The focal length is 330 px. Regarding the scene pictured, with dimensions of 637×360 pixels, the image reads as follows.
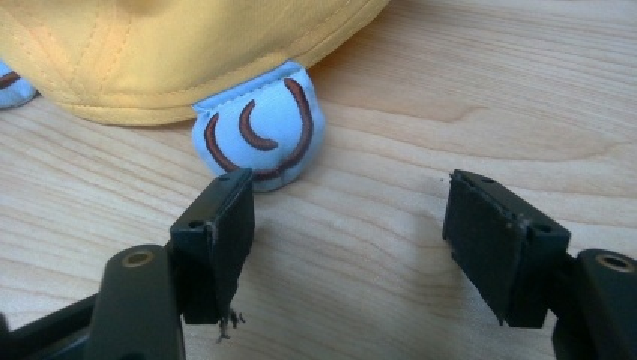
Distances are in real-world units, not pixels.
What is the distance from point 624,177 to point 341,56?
119 mm

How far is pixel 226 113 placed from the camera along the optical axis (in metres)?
0.11

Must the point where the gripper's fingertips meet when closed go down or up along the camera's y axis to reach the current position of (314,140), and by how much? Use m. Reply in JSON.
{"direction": "up", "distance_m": 0.020}

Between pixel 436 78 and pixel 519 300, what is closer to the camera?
pixel 519 300

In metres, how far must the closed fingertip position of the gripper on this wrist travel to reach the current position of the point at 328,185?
0.008

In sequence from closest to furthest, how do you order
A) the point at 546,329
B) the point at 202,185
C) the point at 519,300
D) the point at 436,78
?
the point at 519,300, the point at 546,329, the point at 202,185, the point at 436,78

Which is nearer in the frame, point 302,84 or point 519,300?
point 519,300

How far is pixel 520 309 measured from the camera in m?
0.07

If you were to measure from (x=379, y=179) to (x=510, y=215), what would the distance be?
5.4cm

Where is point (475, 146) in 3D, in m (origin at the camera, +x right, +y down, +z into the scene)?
(0.060, -0.013, 0.124)

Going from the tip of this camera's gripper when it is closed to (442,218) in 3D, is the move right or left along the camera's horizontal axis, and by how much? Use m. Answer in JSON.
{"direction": "right", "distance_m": 0.033}

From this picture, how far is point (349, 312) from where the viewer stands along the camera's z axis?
3.77 inches

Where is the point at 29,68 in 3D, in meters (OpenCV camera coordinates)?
(-0.106, -0.041, 0.119)

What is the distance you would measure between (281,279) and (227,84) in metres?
0.07

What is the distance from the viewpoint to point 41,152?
0.409 feet

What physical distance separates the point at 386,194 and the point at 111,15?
0.11 meters

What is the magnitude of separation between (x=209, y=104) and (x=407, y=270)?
86 mm

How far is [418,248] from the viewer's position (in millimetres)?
105

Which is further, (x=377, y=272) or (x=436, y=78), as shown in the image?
(x=436, y=78)

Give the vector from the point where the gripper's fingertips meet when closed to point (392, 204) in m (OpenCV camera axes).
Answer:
(0.017, 0.002, 0.000)

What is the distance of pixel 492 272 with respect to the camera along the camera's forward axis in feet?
0.24

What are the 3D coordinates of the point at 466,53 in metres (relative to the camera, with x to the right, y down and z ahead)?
(0.069, -0.059, 0.150)

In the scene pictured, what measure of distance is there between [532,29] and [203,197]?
0.17 m

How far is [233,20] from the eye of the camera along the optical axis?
3.69 inches

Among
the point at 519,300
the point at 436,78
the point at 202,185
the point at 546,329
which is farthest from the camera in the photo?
the point at 436,78

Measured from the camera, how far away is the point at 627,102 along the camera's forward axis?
0.14 m

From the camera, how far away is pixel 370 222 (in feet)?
0.36
